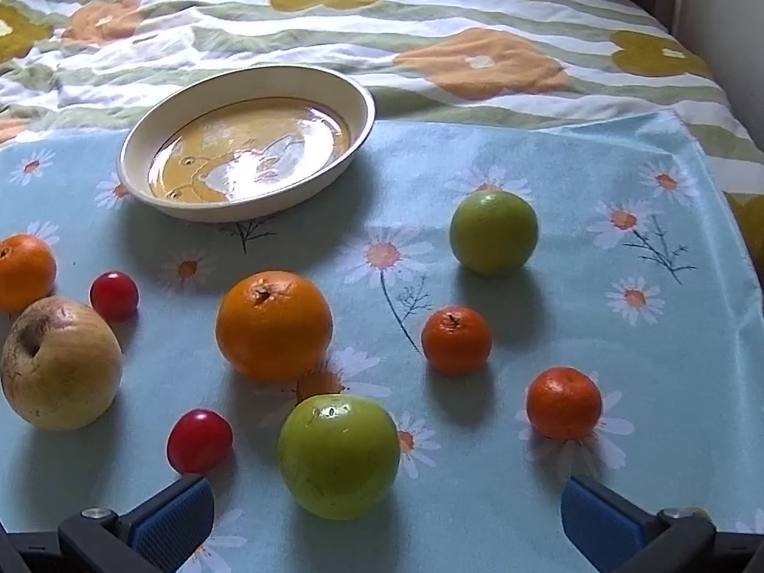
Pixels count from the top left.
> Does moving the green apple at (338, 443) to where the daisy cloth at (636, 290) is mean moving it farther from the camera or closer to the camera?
farther
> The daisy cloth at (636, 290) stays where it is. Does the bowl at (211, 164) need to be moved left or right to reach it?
right
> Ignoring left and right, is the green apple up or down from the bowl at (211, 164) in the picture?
down
